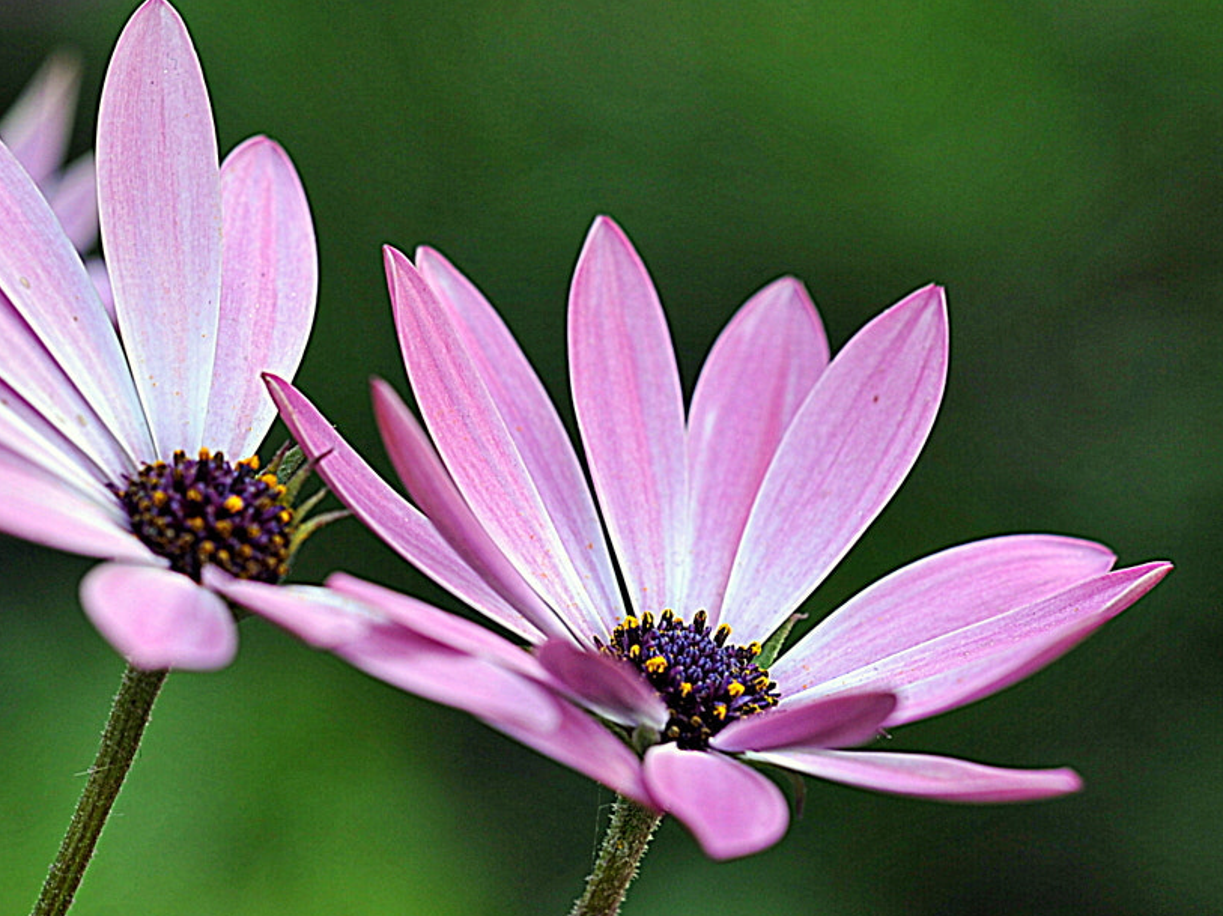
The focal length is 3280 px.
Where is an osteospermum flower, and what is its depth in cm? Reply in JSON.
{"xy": [682, 552], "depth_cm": 21.8}
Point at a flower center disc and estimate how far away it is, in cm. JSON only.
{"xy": [212, 513], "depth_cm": 20.0}
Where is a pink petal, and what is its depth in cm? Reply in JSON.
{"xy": [164, 218], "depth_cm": 20.5}
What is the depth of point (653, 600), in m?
0.216
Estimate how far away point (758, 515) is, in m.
0.216
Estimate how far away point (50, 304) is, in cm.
20.0
